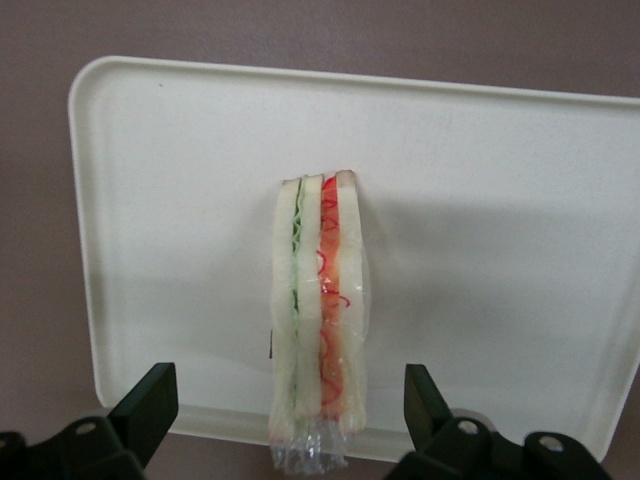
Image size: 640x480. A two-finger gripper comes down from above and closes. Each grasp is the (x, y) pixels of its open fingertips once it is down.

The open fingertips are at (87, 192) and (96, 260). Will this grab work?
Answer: No

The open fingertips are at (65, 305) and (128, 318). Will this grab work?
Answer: Yes

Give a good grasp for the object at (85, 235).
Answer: [[59, 236], [124, 238]]

